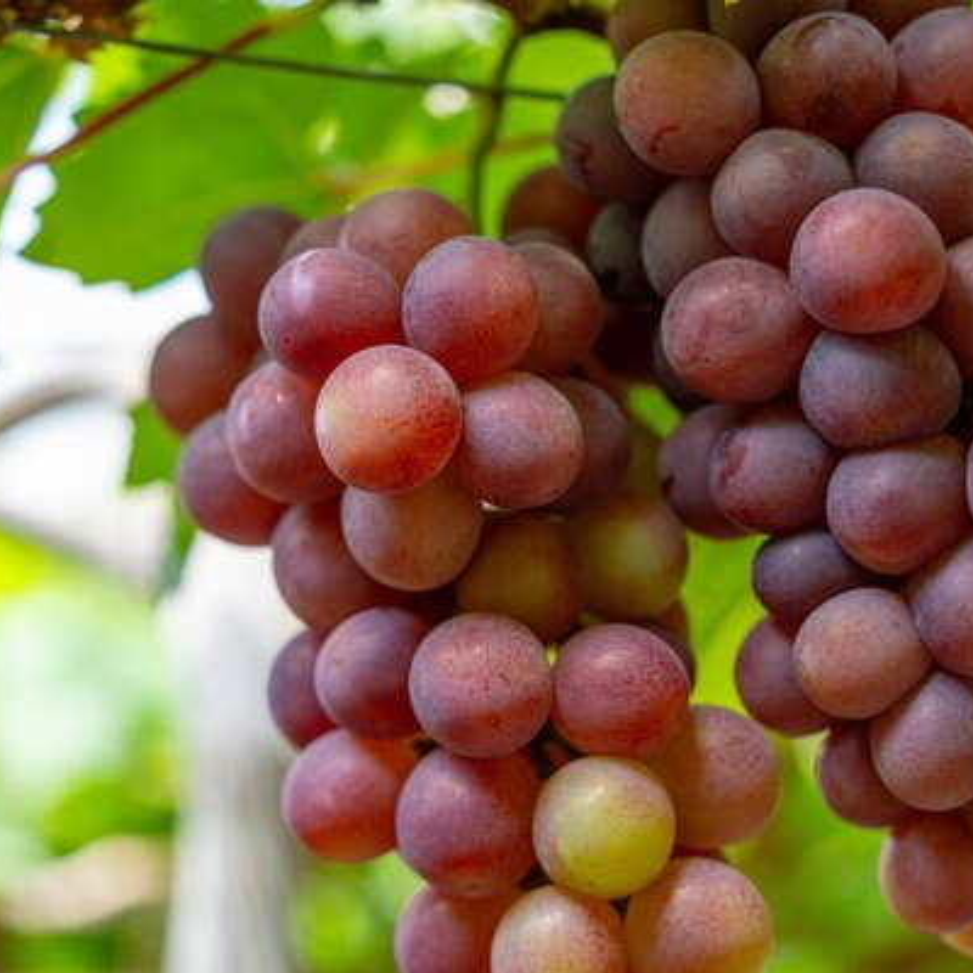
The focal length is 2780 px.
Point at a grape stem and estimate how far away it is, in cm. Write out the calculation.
Pixel: (490, 127)
Endpoints: (475, 227), (514, 27)
Size in pixels = √((514 - 475)² + (227 - 27)²) = 204 px
Actual size ≈ 3.4 cm
Depth = focal length · actual size / size in pixels = 2780 · 3.4 / 204 = 46.3 cm
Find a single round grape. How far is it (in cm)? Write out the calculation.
Pixel: (879, 387)
Endpoints: (799, 392), (959, 383)
Size in pixels = √((959 - 799)² + (392 - 383)²) = 160 px
Actual size ≈ 2.2 cm
Depth = focal length · actual size / size in pixels = 2780 · 2.2 / 160 = 38.2 cm
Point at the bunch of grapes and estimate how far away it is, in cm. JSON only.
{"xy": [473, 602], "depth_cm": 39.2}
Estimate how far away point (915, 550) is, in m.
0.38
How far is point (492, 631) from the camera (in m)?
0.38
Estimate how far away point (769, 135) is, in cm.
38.6
